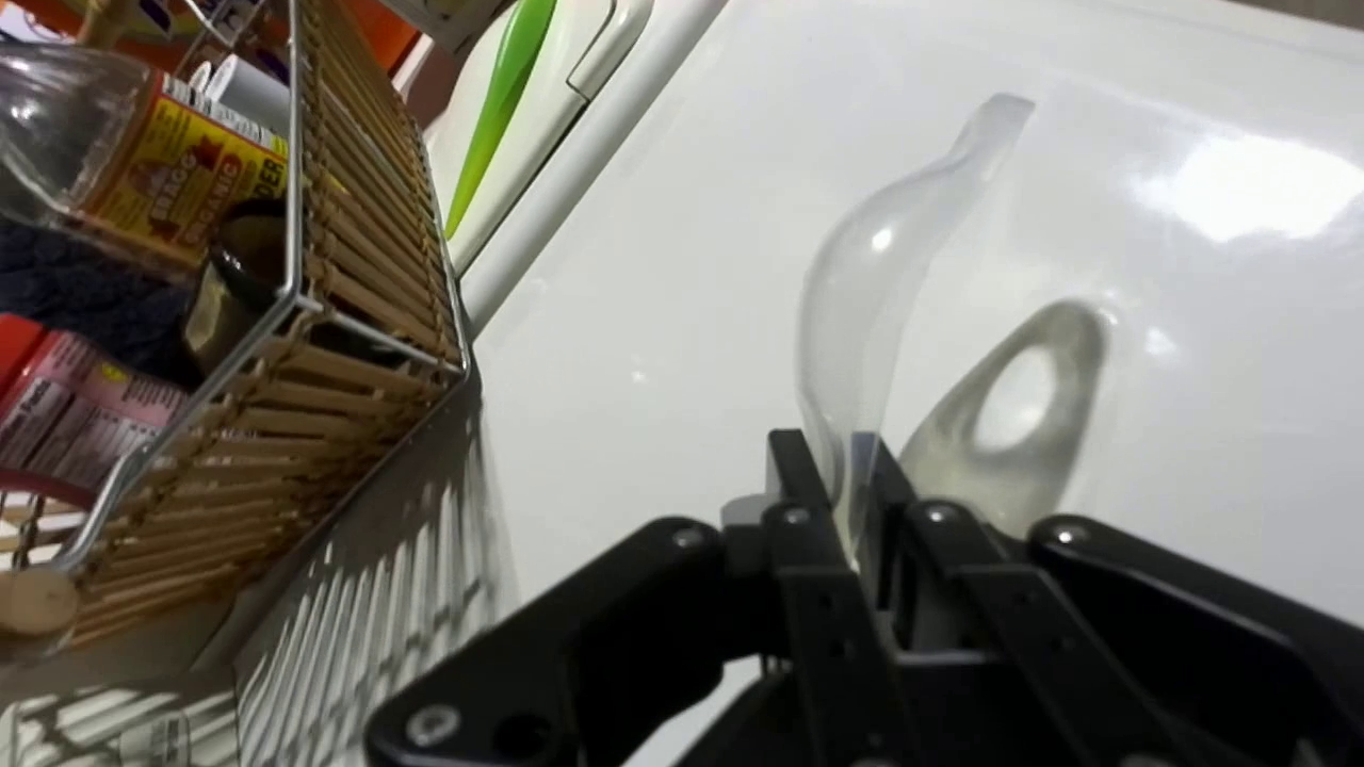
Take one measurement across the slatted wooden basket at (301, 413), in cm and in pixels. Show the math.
Real size ≈ 29.3 cm
Opposite edges: (147, 618), (405, 110)
Size in the image = sqrt((405 - 147)^2 + (618 - 110)^2) = 570 px
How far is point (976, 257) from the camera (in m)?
0.208
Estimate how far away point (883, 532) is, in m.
0.138
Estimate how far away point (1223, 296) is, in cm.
16.7
